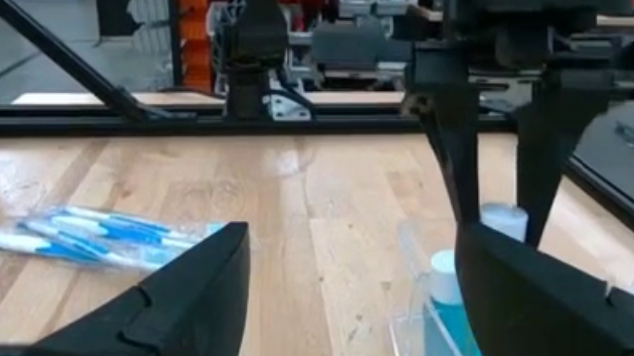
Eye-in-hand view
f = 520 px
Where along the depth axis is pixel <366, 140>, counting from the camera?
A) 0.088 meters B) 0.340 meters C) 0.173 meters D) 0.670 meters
D
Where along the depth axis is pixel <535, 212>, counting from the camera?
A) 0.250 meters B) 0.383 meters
A
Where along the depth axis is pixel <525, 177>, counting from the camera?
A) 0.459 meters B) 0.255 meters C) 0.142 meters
B
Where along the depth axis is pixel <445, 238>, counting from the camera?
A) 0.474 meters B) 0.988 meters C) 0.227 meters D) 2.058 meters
A
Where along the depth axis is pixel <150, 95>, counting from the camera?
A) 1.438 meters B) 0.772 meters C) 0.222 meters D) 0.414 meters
B
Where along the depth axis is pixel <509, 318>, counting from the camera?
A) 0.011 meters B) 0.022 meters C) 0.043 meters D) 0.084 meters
D
